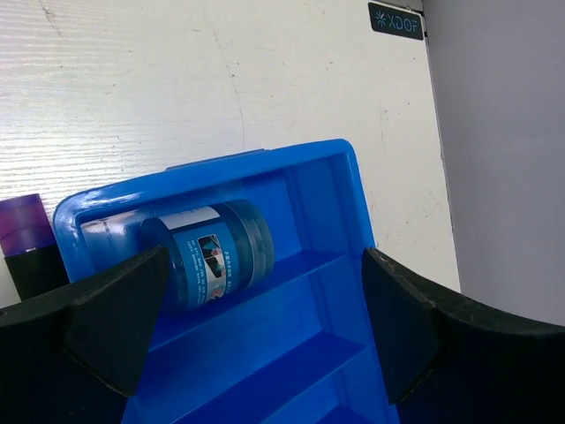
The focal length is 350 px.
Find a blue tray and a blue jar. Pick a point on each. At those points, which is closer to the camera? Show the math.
Blue tray: at (279, 351), depth ~ 30.9 cm
Blue jar: at (221, 247), depth ~ 21.1 cm
Comparison: 21.1 < 30.9
Closer: blue jar
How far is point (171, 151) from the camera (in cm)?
26.7
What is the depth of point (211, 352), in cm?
27.4
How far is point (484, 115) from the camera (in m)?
0.48
